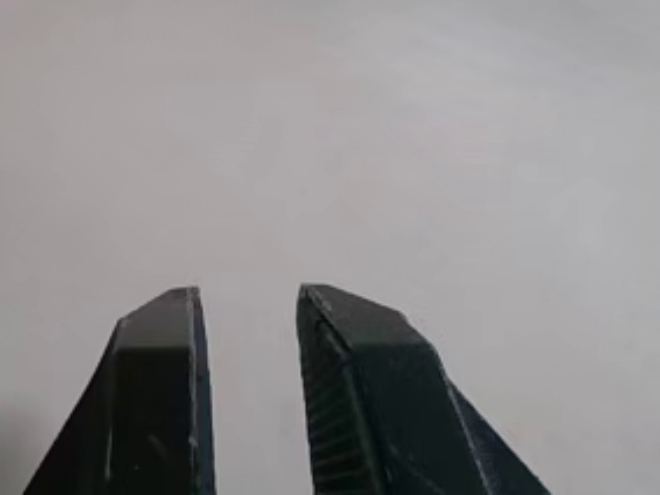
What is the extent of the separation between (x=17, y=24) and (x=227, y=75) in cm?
4.3

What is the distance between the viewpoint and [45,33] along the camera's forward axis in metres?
0.175

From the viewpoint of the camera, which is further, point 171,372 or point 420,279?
point 420,279

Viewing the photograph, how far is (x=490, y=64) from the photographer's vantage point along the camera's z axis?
0.676ft

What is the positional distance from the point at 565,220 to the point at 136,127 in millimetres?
81

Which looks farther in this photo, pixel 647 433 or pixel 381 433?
pixel 647 433

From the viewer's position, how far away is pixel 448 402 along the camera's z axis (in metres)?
0.077

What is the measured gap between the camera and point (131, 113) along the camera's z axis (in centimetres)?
16.6

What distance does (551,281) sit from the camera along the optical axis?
0.167 meters

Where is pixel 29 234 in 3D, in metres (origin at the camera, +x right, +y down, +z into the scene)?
(-0.048, -0.002, 0.141)

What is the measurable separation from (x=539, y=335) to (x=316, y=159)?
0.161ft

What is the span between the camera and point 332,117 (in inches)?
7.11

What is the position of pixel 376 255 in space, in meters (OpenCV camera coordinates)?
(0.007, 0.001, 0.159)

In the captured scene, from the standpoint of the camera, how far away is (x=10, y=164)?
0.150 metres

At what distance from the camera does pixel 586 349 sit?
15.9 centimetres

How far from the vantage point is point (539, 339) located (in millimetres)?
158

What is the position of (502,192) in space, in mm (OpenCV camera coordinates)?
(31, -10, 179)

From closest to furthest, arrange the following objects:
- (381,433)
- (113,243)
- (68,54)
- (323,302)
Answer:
(381,433), (323,302), (113,243), (68,54)

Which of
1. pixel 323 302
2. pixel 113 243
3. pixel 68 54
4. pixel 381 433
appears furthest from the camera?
pixel 68 54

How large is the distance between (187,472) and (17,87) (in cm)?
11.6

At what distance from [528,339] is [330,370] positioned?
79 mm

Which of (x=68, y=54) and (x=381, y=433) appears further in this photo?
(x=68, y=54)
